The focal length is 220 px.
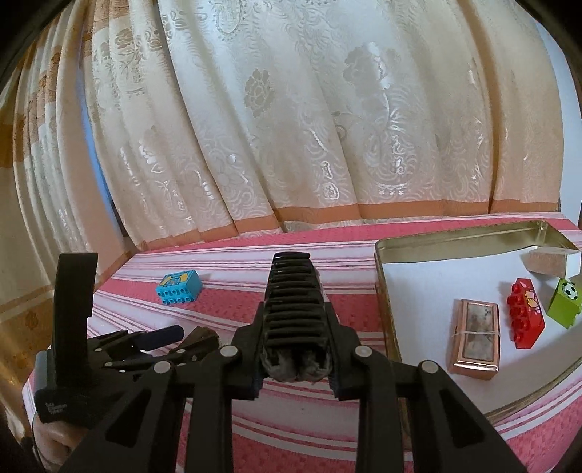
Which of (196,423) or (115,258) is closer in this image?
(196,423)

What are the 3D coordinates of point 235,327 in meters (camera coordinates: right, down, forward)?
(-0.066, 0.088, 0.240)

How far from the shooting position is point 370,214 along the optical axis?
1.243 feet

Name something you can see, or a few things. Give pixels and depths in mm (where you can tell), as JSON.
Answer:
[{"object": "tan block", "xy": [547, 260]}, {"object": "tray", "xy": [386, 291], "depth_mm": 161}, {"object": "red brick", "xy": [526, 313]}, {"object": "copper box", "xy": [475, 337], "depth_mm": 123}, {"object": "green cube", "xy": [566, 302]}]

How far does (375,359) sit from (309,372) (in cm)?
2.5

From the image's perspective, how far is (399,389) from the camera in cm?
6.2

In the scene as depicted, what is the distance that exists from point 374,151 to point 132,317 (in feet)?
1.58

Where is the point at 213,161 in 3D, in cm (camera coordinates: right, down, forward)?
(-14.1, -15.8, 35.5)

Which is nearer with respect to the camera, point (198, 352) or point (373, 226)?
point (198, 352)

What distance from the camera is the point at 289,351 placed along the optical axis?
0.08 metres

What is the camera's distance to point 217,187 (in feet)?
1.32

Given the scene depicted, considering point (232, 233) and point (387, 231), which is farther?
point (232, 233)

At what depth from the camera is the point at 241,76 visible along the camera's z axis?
0.30 meters

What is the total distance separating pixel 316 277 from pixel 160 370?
8.4 cm

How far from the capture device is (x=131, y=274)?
0.44 m

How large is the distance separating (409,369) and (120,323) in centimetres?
40.7

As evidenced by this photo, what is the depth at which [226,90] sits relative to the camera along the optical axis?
0.32 meters

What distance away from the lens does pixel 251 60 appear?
26.8 cm
